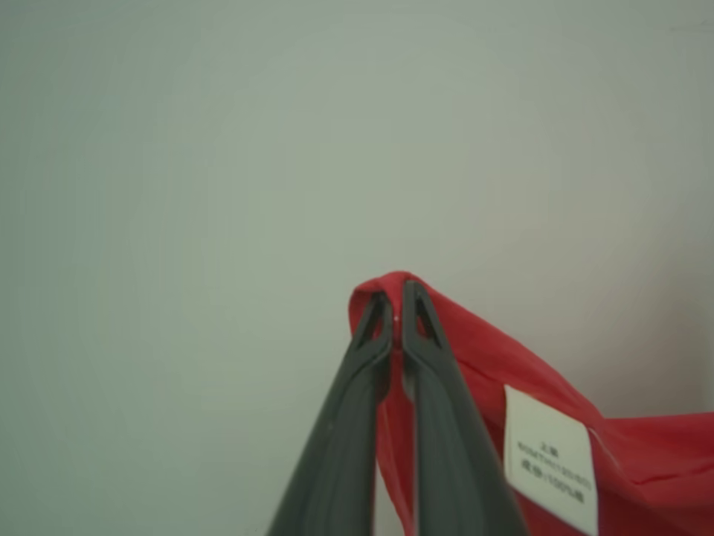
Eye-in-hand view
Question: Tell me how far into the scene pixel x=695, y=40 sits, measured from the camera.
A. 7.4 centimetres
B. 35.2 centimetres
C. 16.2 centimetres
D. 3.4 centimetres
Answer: B

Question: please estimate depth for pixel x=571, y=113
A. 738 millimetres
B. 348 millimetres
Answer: B

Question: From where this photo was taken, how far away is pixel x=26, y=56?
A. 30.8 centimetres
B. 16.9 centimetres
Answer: A

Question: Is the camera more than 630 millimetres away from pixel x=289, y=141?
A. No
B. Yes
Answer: A

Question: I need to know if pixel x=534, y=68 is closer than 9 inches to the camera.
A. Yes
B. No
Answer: B

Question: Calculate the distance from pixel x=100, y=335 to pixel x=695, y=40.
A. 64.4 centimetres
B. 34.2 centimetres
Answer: A

